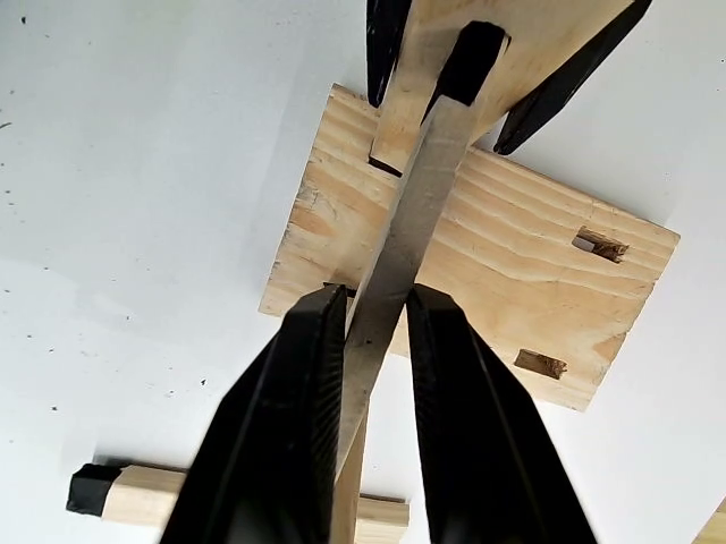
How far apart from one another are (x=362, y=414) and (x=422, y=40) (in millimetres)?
107

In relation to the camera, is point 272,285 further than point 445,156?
Yes

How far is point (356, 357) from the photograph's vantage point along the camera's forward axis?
99 mm

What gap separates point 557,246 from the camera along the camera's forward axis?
0.20 m

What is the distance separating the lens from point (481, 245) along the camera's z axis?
20.0 centimetres

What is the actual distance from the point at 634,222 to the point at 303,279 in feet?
0.65

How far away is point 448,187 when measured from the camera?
94 millimetres

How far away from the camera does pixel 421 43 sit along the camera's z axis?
0.314 feet

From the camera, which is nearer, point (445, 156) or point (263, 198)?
point (445, 156)

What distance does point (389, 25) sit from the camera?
101 millimetres

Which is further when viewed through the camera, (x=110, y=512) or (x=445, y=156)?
(x=110, y=512)

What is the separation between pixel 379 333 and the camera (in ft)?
0.32

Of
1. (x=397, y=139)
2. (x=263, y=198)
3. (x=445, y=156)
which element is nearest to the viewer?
(x=445, y=156)

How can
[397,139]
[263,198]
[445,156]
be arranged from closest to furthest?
1. [445,156]
2. [397,139]
3. [263,198]

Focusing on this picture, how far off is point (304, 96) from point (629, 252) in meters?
0.21

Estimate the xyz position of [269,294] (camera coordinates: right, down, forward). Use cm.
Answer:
(-5.8, 0.6, 19.7)

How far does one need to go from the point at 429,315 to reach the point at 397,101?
8.9 cm

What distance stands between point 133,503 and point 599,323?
325mm

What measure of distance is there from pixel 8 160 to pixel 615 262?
0.36 m

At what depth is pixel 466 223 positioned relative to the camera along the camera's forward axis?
19.7 cm

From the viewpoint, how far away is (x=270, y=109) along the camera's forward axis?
20.2 centimetres

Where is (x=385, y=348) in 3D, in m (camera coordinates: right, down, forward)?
(0.004, 0.019, 0.099)

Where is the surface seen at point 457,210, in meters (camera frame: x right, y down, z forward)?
(0.049, -0.041, 0.194)
